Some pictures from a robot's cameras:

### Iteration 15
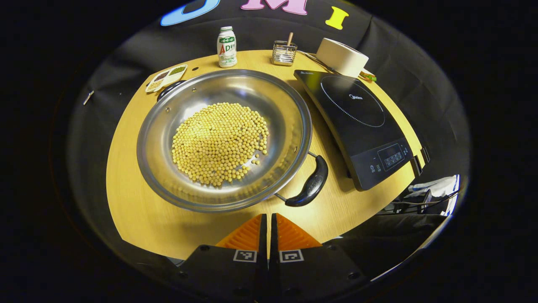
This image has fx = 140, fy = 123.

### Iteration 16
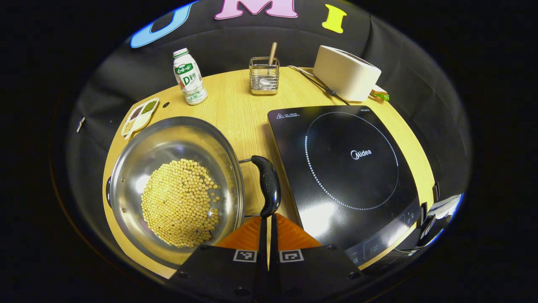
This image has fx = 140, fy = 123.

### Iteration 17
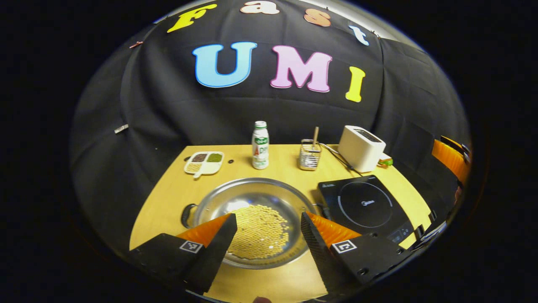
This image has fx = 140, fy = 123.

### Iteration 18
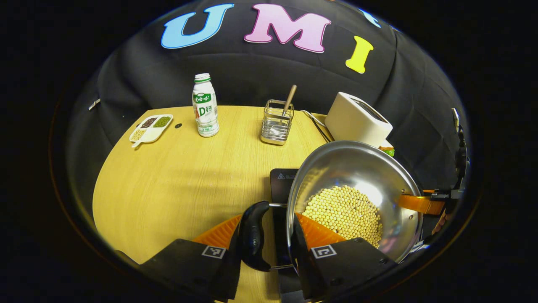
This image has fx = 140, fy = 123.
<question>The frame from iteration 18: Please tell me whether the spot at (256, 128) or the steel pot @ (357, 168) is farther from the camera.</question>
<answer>spot at (256, 128)</answer>
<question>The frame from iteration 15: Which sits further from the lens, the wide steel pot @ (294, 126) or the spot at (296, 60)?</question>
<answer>spot at (296, 60)</answer>
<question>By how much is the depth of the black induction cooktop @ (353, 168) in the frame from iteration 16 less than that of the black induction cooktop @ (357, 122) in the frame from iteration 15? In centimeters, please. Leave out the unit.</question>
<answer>6</answer>
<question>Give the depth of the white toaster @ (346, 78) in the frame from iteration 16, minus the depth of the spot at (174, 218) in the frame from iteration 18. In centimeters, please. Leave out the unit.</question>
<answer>7</answer>
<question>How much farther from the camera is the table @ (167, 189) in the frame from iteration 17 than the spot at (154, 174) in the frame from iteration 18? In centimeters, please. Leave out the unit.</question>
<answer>14</answer>
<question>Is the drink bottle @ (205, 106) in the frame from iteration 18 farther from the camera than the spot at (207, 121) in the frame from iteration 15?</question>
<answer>Yes.</answer>
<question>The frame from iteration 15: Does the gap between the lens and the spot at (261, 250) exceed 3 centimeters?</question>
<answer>Yes.</answer>
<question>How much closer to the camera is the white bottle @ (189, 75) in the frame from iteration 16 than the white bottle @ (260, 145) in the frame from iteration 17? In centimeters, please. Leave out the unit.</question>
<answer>25</answer>
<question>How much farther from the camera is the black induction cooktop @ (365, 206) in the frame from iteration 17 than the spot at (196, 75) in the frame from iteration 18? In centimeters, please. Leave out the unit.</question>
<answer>4</answer>
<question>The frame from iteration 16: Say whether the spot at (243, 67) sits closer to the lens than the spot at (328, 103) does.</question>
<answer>No.</answer>
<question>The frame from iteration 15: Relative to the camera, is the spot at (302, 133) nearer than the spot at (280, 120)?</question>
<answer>Yes.</answer>
